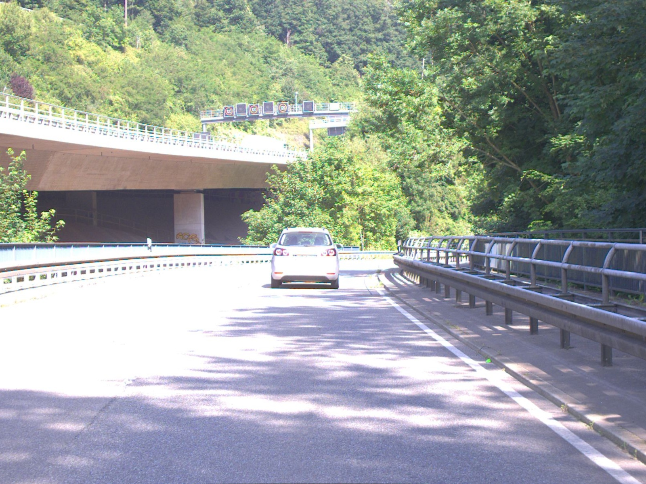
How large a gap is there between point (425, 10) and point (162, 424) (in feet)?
125

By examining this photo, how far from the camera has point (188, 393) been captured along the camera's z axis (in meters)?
12.4

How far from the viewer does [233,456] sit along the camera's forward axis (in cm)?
898

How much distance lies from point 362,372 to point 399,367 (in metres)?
0.66

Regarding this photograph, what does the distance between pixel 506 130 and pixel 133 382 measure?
33.2 metres

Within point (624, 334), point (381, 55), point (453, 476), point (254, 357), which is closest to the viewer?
point (453, 476)

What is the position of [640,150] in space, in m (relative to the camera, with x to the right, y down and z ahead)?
(5.91, -1.70, 25.85)

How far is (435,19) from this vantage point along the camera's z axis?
47.9 m

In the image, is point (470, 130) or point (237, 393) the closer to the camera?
point (237, 393)

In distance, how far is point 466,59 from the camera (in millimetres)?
44631

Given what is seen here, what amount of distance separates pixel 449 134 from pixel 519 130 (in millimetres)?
3487

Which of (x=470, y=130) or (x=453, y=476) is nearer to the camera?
(x=453, y=476)

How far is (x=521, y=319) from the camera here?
63.8 feet

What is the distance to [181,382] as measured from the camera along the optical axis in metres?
13.1

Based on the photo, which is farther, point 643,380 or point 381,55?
point 381,55

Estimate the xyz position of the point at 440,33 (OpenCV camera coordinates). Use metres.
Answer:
(3.82, -6.74, 45.02)

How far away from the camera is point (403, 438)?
993 cm

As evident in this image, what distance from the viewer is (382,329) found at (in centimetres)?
2004

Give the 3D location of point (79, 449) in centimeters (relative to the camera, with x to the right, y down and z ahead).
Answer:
(-164, 139, 931)

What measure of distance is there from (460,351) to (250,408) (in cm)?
556

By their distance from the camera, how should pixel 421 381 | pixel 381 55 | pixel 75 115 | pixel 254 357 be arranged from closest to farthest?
pixel 421 381, pixel 254 357, pixel 381 55, pixel 75 115

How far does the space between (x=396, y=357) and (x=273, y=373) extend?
2.30m

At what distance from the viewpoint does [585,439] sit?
989 cm
